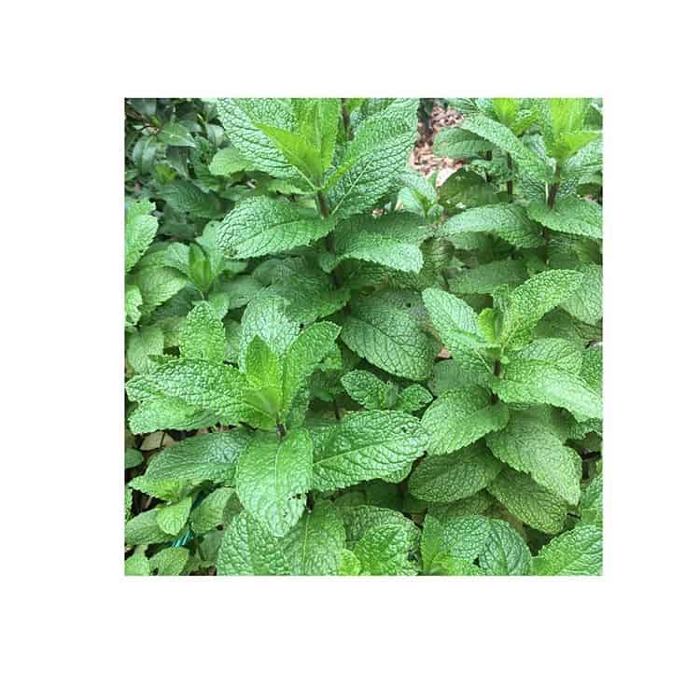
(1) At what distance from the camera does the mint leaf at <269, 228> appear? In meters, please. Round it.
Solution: About 0.52 m.
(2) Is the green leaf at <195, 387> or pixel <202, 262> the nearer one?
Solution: The green leaf at <195, 387>.
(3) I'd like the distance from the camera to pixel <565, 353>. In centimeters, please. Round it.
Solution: About 54 cm.
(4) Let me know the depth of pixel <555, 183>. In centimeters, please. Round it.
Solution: About 56 cm.
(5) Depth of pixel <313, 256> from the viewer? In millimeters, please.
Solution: About 568 mm.
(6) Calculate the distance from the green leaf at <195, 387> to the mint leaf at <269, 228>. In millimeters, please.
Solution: About 103 mm.
